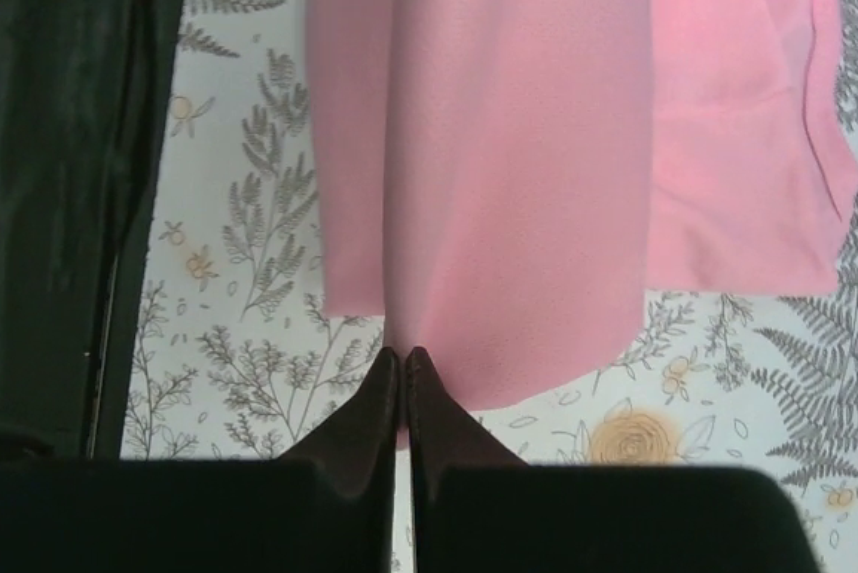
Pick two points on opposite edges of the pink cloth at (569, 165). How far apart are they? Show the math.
Actual size: about 23.3 cm
Opposite edges: (317, 165), (854, 165)
Size in pixels = 854 - 317 = 537 px
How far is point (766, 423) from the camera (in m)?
0.287
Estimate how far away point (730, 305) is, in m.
0.271
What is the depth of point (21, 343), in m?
0.245
